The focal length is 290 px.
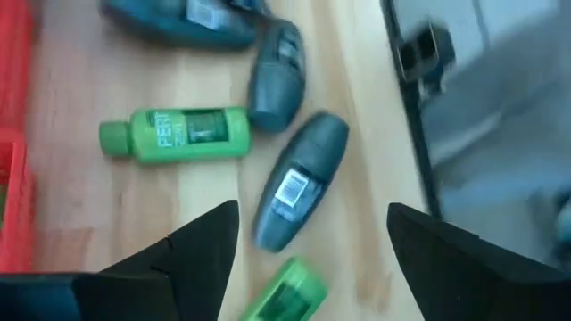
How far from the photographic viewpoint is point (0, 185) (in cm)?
16.9

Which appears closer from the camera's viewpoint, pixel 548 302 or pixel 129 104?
pixel 548 302

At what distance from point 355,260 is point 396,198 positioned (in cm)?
8.1

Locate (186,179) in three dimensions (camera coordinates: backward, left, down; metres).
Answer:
(-0.225, 0.080, 0.013)

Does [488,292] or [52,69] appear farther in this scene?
[52,69]

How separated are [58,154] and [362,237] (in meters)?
0.252

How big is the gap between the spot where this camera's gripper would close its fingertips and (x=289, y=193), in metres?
0.099

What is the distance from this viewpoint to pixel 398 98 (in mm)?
337

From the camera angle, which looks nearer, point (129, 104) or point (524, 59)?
point (129, 104)

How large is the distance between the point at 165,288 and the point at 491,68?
16.19 inches

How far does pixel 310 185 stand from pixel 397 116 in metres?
0.176

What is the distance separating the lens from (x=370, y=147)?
30.2 cm

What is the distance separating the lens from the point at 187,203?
0.221 m

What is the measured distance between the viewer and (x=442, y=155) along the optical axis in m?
0.337

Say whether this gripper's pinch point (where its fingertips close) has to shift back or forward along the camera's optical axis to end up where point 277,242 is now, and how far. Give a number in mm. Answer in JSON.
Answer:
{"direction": "forward", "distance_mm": 100}

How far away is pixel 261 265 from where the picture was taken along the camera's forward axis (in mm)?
229

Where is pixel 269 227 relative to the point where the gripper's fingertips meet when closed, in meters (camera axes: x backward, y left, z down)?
(-0.099, 0.023, 0.027)

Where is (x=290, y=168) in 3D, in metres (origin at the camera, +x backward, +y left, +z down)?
(-0.211, -0.002, 0.003)

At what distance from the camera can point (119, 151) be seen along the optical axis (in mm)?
194

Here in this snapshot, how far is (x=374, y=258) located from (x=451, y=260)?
8.31 inches

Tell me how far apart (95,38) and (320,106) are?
20.2cm

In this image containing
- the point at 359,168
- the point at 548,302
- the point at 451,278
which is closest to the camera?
the point at 548,302

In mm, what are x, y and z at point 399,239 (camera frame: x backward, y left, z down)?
(-98, -38, 26)

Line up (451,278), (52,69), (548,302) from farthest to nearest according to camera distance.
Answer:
(52,69)
(451,278)
(548,302)

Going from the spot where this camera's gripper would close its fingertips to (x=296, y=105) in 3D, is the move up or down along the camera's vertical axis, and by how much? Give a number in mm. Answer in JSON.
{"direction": "up", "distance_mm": 67}

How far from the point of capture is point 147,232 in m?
0.206

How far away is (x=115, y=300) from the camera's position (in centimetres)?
4.2
